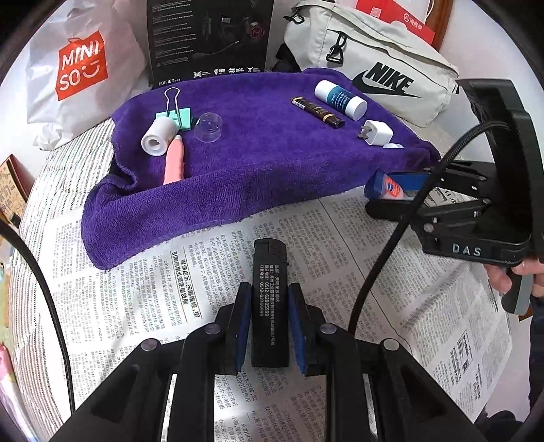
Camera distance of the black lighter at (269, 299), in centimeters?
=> Approx. 11.4 cm
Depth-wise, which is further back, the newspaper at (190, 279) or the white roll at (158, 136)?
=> The white roll
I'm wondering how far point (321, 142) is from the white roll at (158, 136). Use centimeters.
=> Approx. 16.4 cm
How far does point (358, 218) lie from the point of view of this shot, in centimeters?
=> Approx. 16.5 cm
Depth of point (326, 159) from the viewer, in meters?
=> Approx. 0.142 m
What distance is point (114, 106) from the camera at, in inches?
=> Approx. 8.4 in
